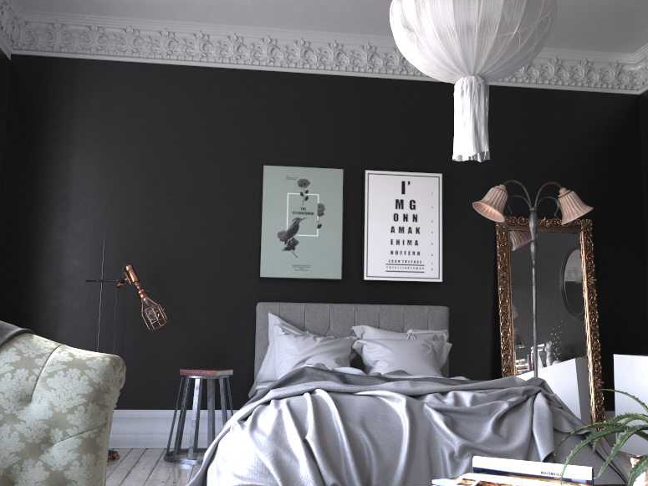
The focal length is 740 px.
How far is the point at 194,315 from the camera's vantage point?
6789mm

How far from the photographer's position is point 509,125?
7.36 m

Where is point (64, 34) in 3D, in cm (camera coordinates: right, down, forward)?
(-240, -193, 690)

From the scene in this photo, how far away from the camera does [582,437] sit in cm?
433

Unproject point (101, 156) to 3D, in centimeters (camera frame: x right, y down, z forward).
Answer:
(-204, -79, 685)

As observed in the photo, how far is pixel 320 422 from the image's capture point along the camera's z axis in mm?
4152

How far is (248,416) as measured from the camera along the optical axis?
4.55 m

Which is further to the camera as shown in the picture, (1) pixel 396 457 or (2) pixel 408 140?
(2) pixel 408 140

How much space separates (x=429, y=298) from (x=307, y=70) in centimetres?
248

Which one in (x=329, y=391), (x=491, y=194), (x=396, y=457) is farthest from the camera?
(x=491, y=194)

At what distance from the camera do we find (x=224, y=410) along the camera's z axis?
601cm

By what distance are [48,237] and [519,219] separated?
4.43 metres

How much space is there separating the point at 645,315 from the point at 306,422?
458cm

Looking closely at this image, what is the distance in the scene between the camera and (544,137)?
7.39m

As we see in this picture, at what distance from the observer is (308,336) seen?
6.35 meters

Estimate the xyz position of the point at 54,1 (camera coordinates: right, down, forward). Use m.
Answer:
(-2.39, -2.15, 6.61)

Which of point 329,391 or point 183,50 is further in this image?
point 183,50

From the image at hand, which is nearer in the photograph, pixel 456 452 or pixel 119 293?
pixel 456 452

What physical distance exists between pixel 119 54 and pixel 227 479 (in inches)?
176

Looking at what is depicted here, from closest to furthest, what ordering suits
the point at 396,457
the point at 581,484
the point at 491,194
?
the point at 581,484 < the point at 396,457 < the point at 491,194

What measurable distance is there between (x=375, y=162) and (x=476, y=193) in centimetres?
104

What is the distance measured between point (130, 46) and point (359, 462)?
4.65m

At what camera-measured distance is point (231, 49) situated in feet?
23.1
